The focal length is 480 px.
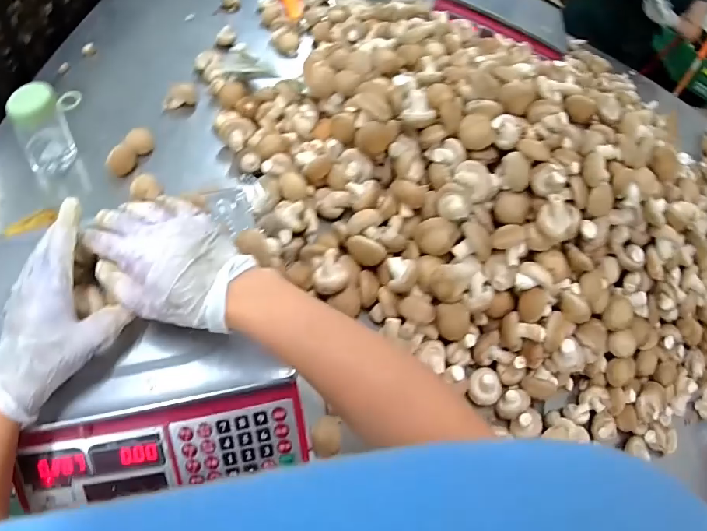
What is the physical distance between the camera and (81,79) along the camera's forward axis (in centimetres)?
69.6

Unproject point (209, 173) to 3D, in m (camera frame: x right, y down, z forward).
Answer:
(-0.194, -0.129, 0.632)

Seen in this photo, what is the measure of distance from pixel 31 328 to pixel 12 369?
0.037 metres

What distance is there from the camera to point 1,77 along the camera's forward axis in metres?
0.665

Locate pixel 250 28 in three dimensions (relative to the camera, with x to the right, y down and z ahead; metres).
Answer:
(-0.169, -0.457, 0.824)

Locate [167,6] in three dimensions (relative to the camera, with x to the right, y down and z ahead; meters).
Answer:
(-0.332, -0.531, 0.807)

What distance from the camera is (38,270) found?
332 millimetres

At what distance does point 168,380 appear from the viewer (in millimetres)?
393

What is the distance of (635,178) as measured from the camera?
1.661 ft

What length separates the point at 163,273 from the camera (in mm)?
348

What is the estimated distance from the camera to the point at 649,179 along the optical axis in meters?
0.505

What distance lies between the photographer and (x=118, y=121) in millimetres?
660

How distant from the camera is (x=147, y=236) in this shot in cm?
36.0

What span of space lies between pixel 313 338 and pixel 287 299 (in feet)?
0.114
